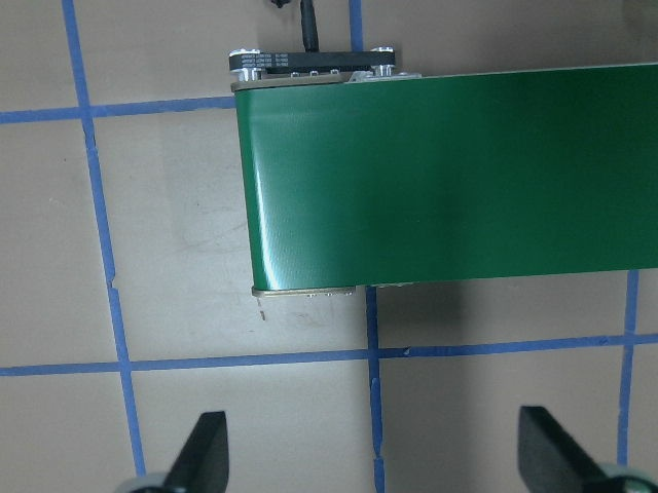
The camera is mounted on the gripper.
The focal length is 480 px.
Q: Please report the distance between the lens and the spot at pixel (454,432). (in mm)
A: 468 millimetres
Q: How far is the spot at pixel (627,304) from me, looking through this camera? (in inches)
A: 17.3 inches
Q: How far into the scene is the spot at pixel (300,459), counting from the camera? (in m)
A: 0.476 metres
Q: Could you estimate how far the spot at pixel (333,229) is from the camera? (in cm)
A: 35.7 centimetres
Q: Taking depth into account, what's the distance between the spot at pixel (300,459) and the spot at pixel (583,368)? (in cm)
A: 28.8 centimetres
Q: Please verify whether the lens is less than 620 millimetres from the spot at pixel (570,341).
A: Yes
